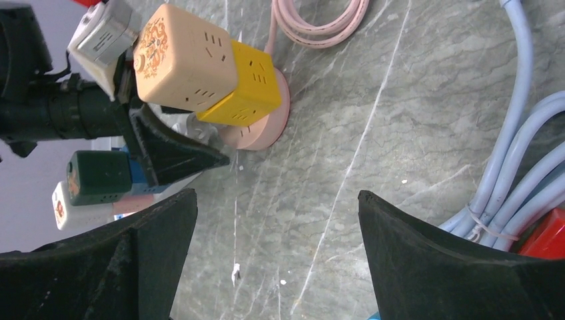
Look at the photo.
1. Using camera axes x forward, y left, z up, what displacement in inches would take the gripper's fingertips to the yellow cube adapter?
(4.2, 0.9, 2.8)
